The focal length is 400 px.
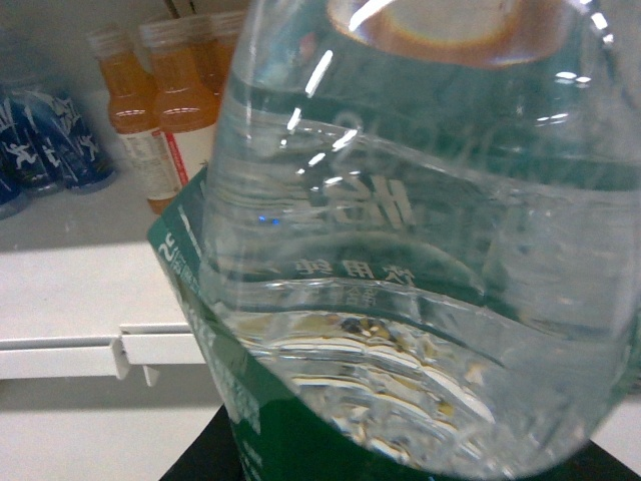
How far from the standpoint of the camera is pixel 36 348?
33.8 cm

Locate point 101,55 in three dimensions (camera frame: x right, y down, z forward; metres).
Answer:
(-0.227, -0.195, 0.397)

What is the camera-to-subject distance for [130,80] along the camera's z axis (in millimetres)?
407

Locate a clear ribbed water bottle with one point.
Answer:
(421, 251)

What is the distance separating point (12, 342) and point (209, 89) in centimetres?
28.6

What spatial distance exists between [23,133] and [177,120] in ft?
1.005

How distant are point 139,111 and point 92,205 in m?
0.189

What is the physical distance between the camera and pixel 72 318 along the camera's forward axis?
1.154ft

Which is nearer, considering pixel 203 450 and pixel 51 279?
pixel 203 450

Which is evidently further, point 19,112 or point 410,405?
point 19,112

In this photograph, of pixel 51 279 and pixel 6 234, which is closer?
pixel 51 279

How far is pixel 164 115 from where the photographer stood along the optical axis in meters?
0.380

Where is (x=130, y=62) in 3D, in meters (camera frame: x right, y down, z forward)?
(-0.201, -0.191, 0.402)

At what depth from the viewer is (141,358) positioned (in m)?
0.328

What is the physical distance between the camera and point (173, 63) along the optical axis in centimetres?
36.5

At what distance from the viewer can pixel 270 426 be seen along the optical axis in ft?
0.207

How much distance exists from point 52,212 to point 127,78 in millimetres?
242

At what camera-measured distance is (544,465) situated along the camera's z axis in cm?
6.3
